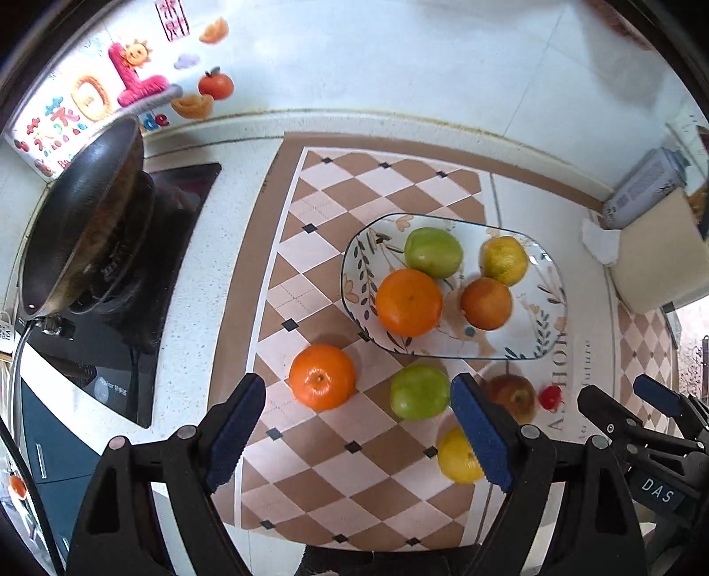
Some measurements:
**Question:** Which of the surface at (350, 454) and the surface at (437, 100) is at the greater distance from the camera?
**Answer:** the surface at (437, 100)

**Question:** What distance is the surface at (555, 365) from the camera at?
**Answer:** 0.270 m

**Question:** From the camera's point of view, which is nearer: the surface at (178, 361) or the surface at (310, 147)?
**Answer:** the surface at (178, 361)

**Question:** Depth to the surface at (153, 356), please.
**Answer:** 0.267 m

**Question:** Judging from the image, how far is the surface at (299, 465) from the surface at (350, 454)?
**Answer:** 0.055 m

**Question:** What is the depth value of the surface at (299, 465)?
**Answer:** 0.242 m

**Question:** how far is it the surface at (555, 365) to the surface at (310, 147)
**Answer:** 0.461 m

